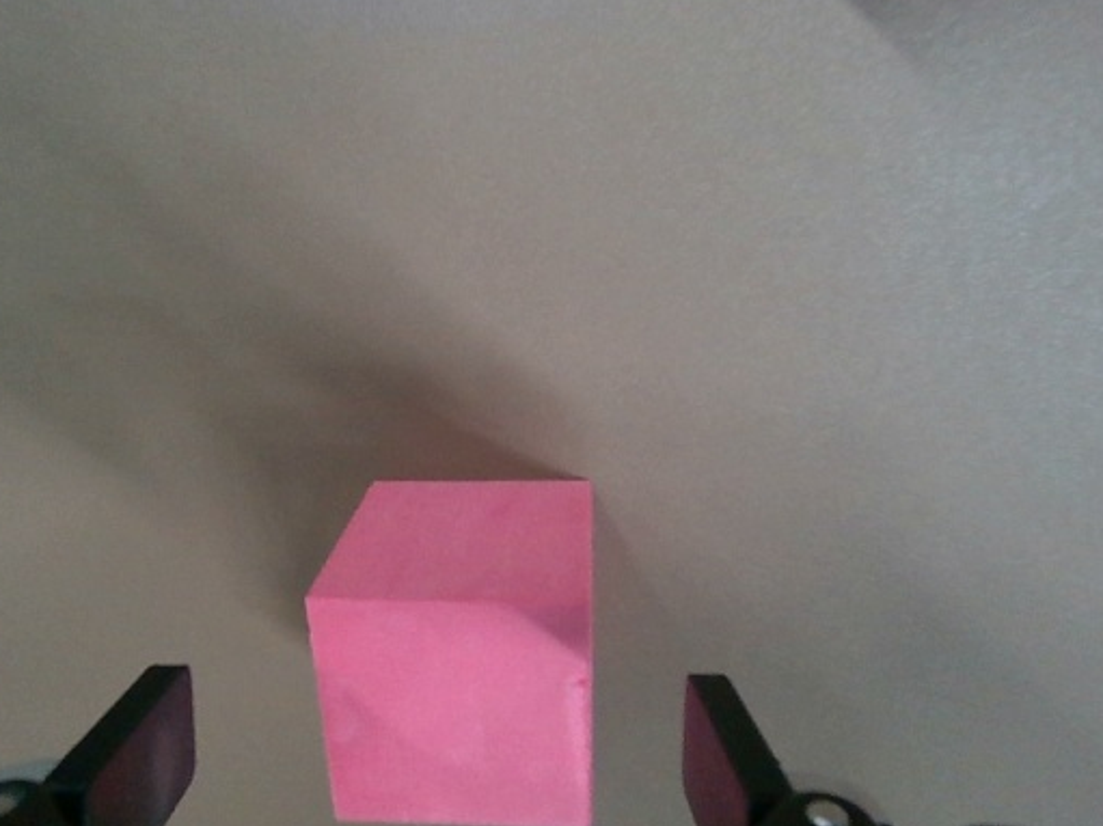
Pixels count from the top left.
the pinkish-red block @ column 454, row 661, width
0.056 meters.

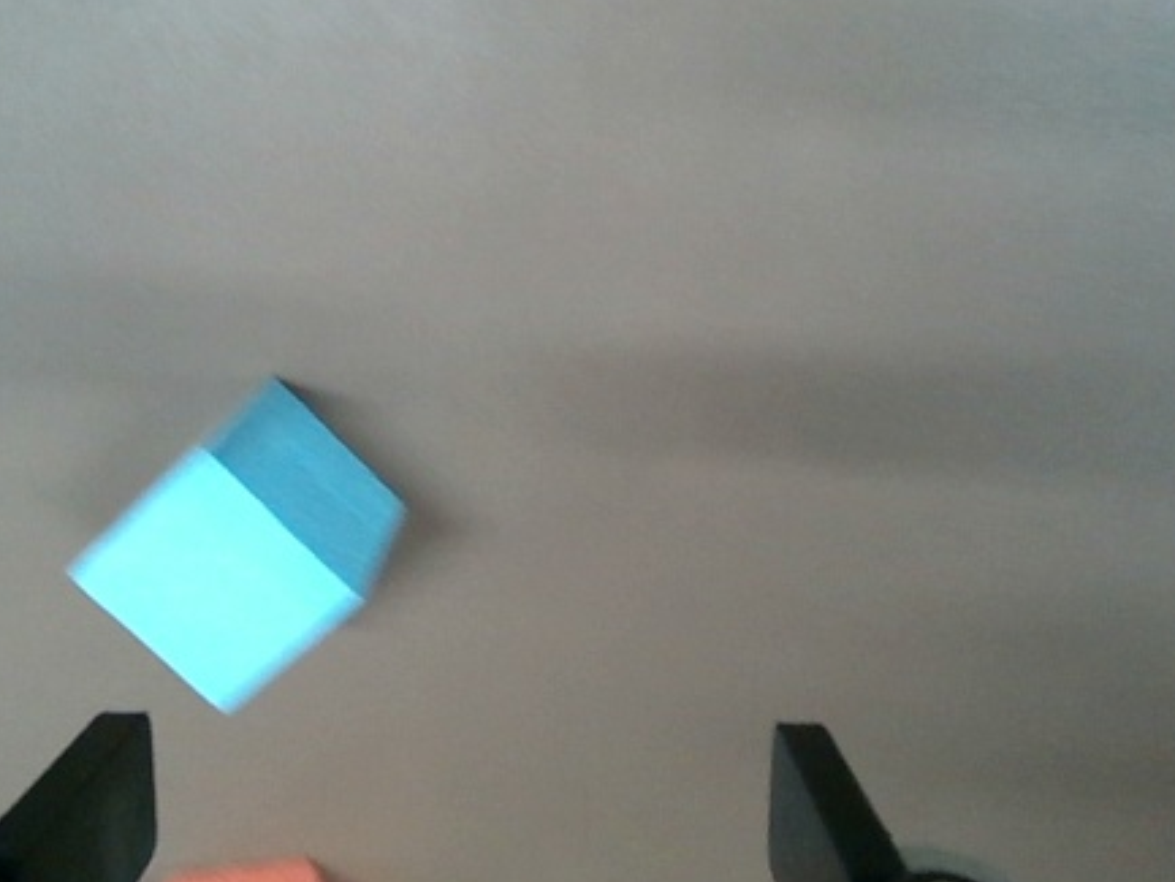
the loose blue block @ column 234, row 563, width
0.083 meters.

